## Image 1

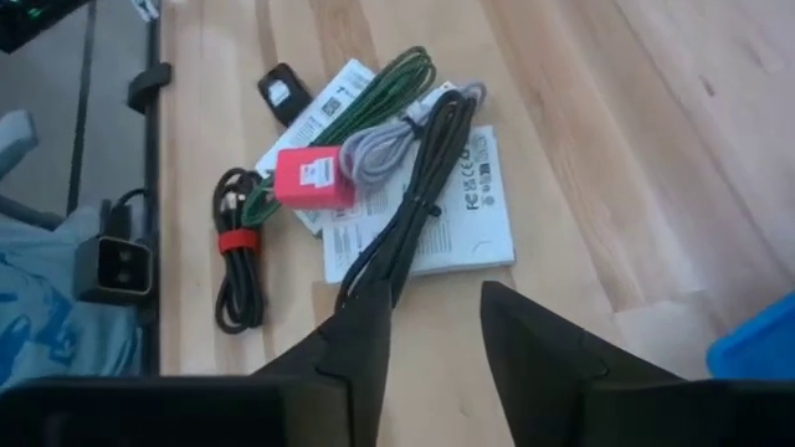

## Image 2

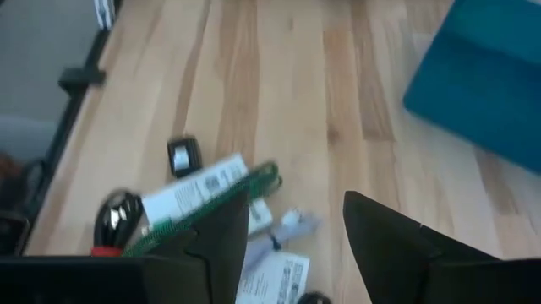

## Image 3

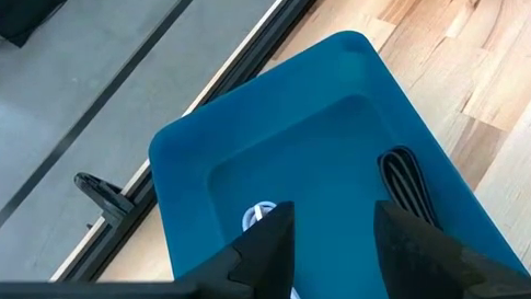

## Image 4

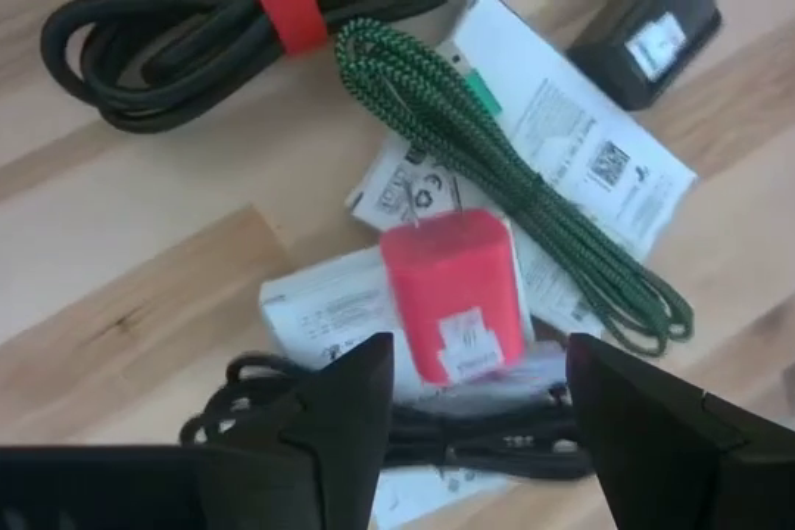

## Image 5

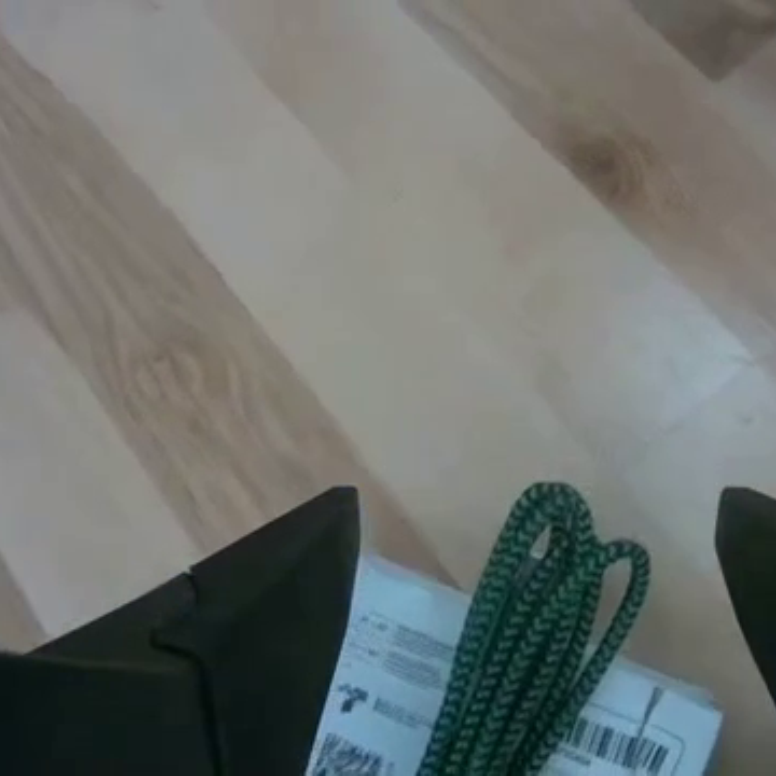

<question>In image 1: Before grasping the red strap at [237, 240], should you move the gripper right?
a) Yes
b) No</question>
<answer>b</answer>
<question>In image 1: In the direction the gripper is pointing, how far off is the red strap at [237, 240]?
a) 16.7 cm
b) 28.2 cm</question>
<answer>a</answer>
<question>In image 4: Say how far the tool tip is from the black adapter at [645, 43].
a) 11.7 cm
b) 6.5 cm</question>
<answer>a</answer>
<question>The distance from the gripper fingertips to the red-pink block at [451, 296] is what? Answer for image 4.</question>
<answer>1.8 cm.</answer>
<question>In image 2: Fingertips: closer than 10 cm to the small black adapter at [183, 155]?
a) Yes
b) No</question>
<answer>b</answer>
